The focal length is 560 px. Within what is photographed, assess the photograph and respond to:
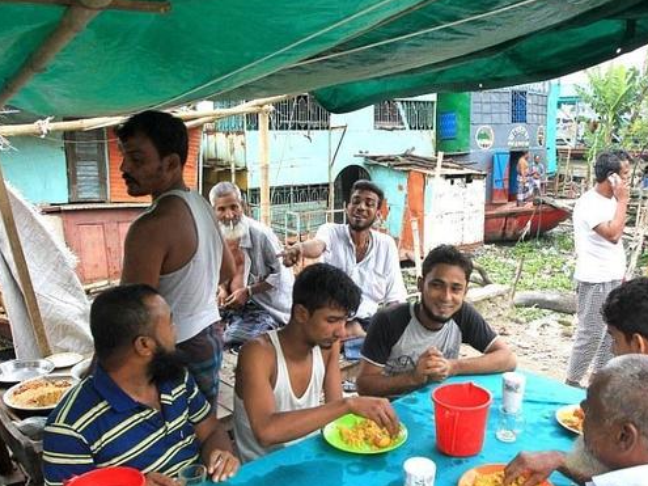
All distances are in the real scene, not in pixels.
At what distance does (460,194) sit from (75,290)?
13.5m

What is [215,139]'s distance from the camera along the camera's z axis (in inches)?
674

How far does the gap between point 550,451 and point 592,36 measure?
2.44 m

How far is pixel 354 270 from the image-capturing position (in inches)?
179

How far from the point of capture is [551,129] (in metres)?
22.6

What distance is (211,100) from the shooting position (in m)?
4.73

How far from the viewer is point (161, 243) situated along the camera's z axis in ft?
8.83

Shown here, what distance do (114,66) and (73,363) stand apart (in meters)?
2.35

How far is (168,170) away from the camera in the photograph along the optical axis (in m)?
2.87

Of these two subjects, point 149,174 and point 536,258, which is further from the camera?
point 536,258

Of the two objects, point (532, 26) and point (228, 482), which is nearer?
point (228, 482)

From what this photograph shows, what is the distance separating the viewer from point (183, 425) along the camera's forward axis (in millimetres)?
2219

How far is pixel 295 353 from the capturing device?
2.47 meters

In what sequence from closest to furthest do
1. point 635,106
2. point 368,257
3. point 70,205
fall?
1. point 368,257
2. point 70,205
3. point 635,106

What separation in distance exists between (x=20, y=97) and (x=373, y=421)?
3.00m

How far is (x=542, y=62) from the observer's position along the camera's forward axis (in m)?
3.58

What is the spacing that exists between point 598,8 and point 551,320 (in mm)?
7637

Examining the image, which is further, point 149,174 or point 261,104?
point 261,104

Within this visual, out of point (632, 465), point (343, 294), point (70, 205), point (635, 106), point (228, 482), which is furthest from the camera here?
point (635, 106)

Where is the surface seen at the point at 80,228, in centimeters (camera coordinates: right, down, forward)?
(-441, -24, 1076)

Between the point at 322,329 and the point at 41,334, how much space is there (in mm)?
3534

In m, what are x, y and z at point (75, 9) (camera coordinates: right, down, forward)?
(-0.75, -0.71, 1.85)

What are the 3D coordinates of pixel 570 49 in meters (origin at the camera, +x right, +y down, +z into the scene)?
(1.51, -1.18, 3.37)
